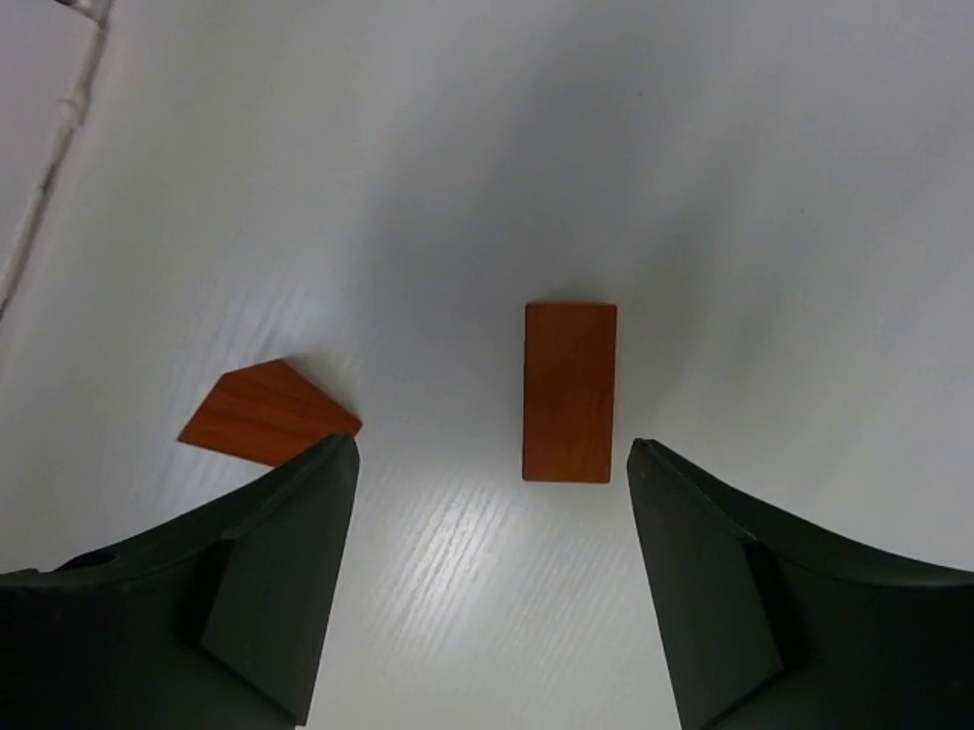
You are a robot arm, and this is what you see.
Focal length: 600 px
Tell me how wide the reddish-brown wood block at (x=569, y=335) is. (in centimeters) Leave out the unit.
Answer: 2.9
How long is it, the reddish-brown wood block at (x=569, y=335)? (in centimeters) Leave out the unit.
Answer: 5.9
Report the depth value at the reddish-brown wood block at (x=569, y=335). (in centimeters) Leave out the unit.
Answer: 19.3
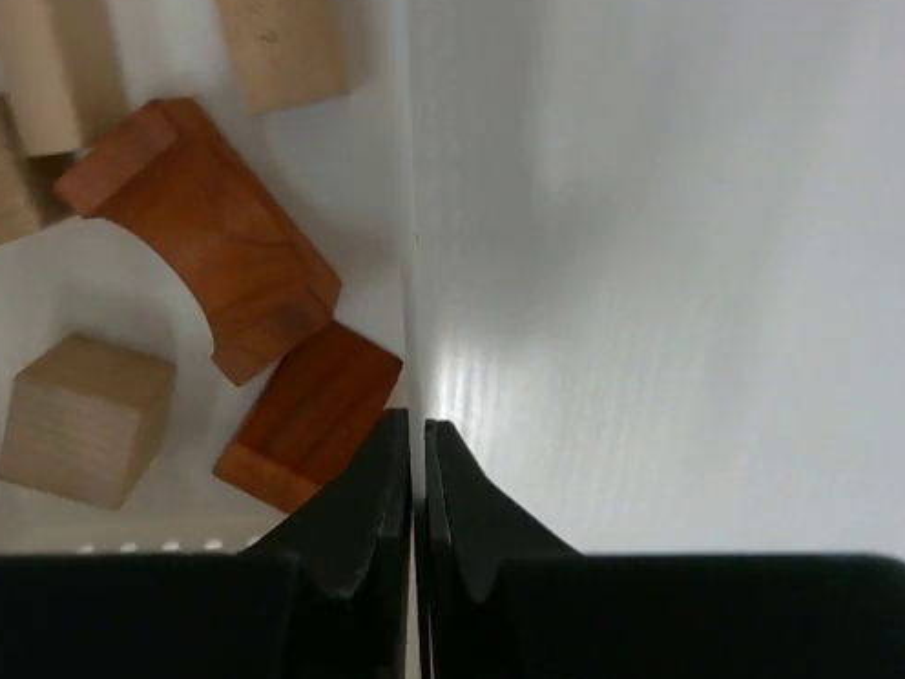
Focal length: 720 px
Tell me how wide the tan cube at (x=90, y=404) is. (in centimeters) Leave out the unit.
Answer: 3.9
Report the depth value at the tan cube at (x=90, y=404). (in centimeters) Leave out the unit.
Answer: 18.2
